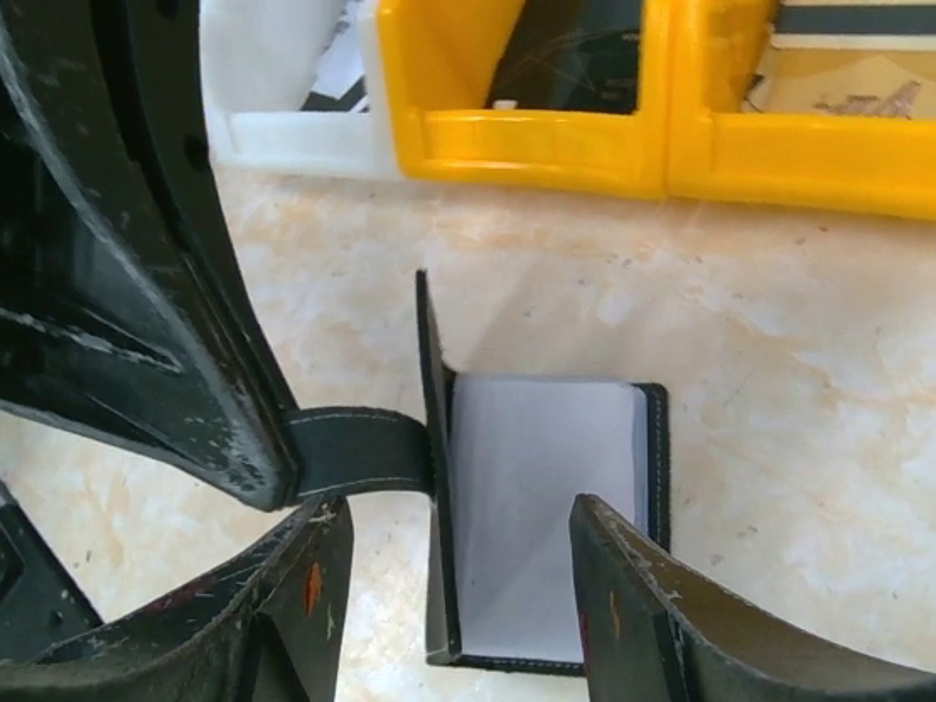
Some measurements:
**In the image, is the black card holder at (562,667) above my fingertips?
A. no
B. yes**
A

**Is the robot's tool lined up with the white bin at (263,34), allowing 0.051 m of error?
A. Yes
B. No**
B

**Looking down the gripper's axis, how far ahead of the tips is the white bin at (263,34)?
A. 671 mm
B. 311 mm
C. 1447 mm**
B

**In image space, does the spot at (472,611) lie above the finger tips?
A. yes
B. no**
B

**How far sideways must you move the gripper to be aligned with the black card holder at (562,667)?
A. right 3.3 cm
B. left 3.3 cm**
A

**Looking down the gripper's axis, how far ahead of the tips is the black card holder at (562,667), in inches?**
0.5 in

